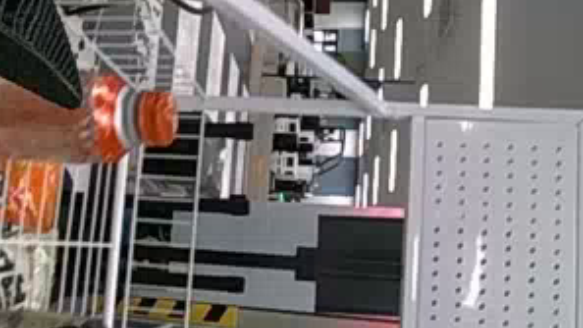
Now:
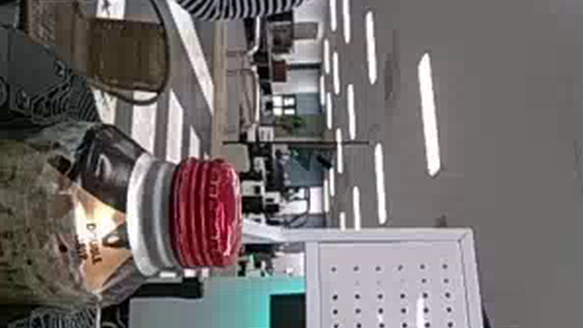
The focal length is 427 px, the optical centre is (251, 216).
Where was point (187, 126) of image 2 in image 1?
[228, 54]
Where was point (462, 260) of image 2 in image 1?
[578, 144]
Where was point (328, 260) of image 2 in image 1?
[434, 135]
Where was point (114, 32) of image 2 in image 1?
out of view
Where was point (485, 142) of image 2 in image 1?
[548, 83]
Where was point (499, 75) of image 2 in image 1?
[577, 7]
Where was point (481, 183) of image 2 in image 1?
hidden
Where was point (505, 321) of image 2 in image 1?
hidden
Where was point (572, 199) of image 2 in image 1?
out of view
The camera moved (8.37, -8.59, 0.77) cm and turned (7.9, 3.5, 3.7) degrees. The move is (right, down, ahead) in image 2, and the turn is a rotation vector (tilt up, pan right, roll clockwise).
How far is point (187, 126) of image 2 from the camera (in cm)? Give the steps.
In image 1: (228, 54)
Lens distortion: small
Without the rotation = (228, 54) rotated by (-7.9, -3.5, -3.7) degrees = (195, 120)
Disparity in x = 195 - 187 = 8 px, too small to triangulate
Depth ≈ 523.1 cm
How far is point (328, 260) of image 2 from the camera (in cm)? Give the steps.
In image 1: (434, 135)
Lens distortion: small
Without the rotation = (434, 135) rotated by (-7.9, -3.5, -3.7) degrees = (397, 186)
Disparity in y = 186 - 260 = -74 px
Pixels from centre = 186 - 216 = -30 px
Depth = (focal length * move down - pixels from centre * move ahead) / disparity = (427 * (-8.59) - (-30) * 0.77) / (-74) = (-3667.93 - (-23.1)) / (-74) = -3644.83 / (-74) = 49.3 cm
